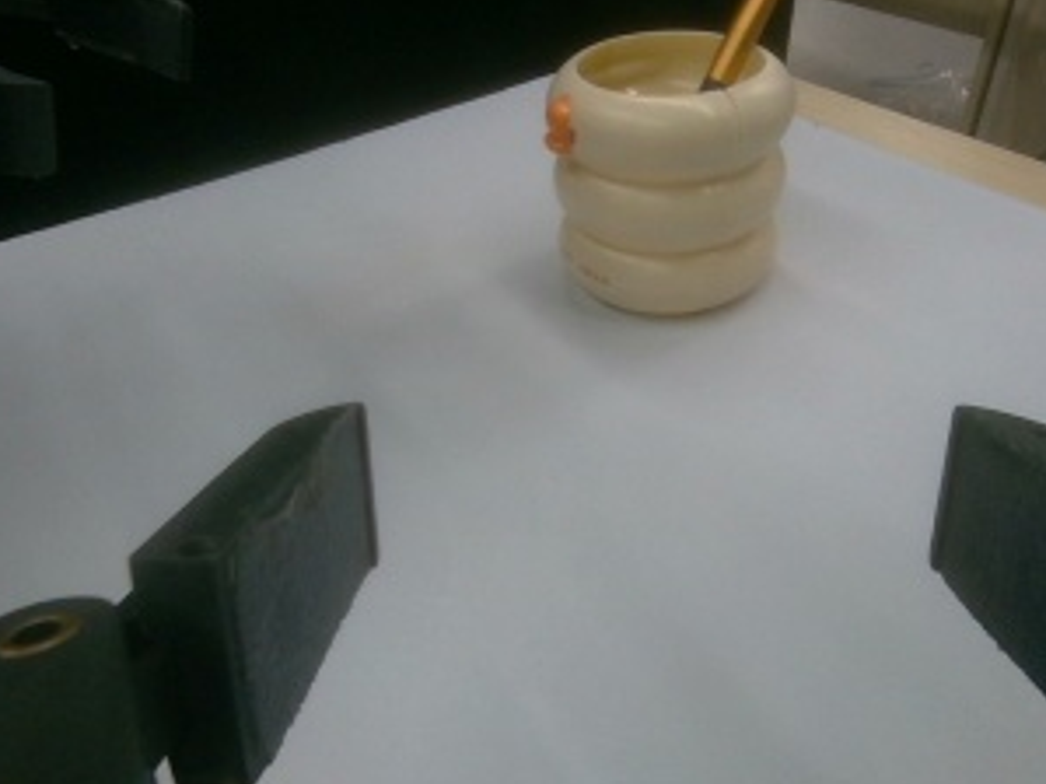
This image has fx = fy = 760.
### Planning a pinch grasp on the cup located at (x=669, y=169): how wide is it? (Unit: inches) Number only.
3.8

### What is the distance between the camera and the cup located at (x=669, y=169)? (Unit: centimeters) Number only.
29.5

